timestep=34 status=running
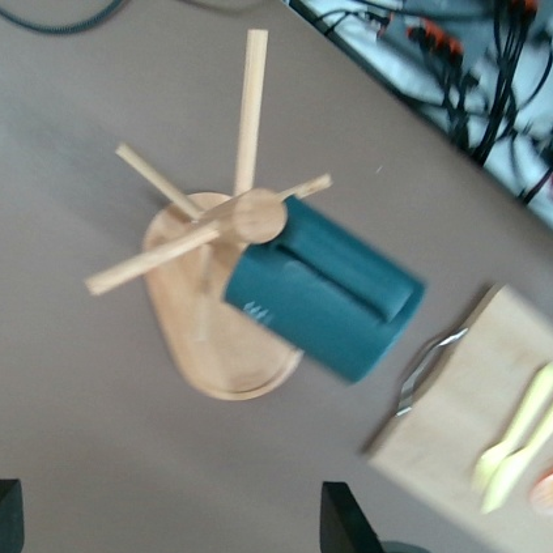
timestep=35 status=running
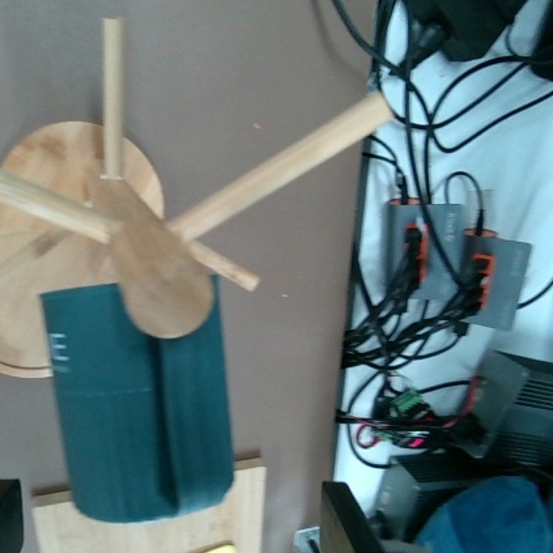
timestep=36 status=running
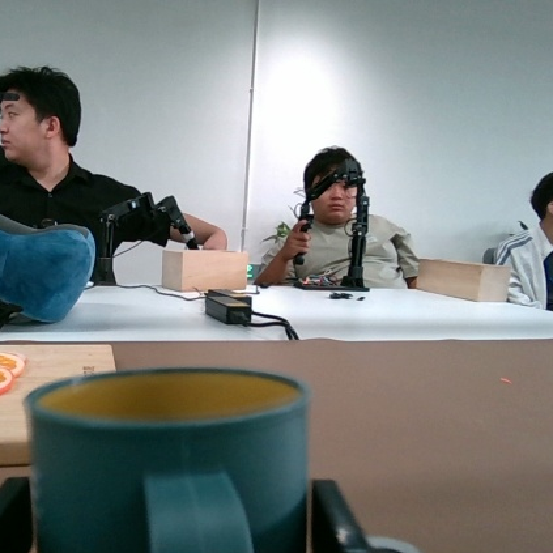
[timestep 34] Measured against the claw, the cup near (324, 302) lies right.
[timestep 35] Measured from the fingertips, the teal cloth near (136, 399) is 1.6 inches away.
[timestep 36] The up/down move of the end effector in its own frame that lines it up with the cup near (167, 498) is 1.2 inches up.
